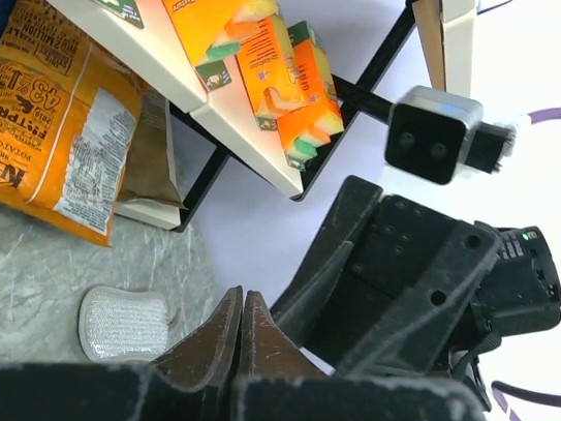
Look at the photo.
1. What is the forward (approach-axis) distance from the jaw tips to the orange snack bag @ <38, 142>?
Approx. 231 millimeters.
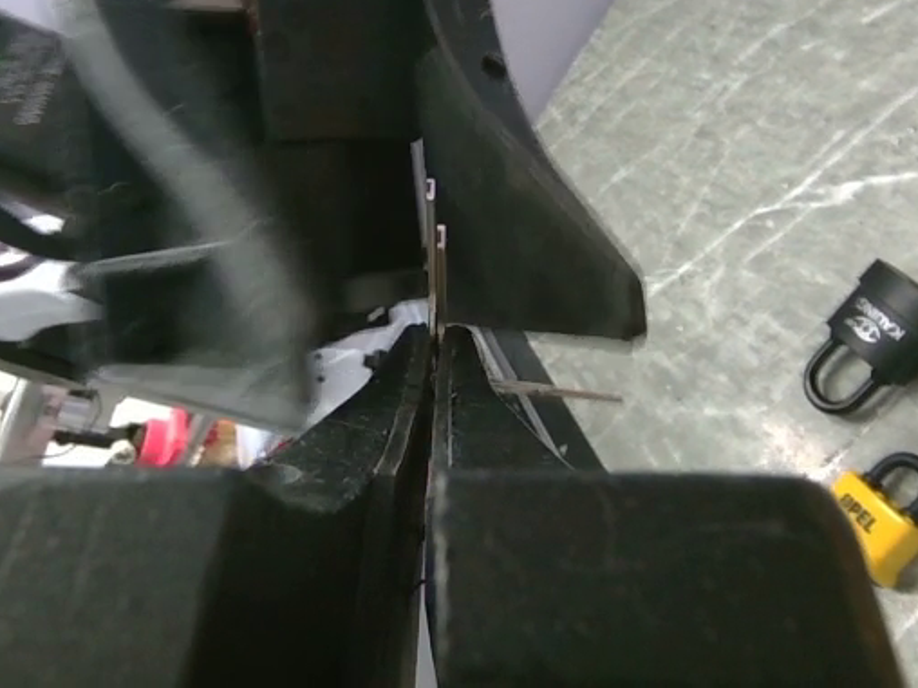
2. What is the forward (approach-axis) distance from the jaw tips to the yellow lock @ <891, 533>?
Approx. 33 millimeters.
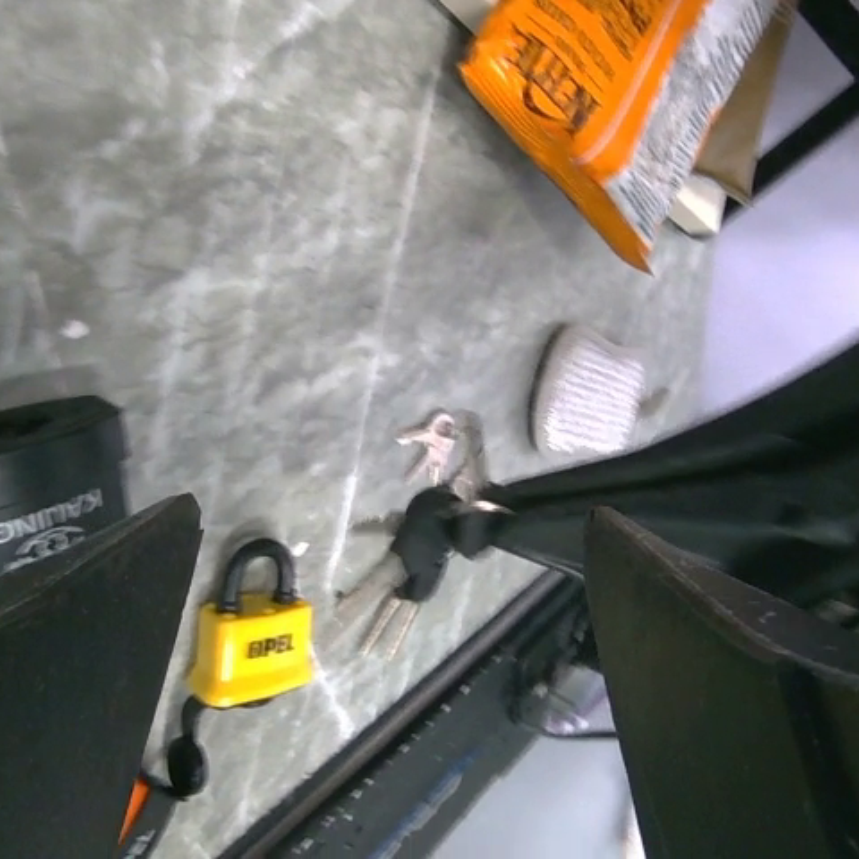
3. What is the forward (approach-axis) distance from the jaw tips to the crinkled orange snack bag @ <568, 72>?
Approx. 227 millimeters.
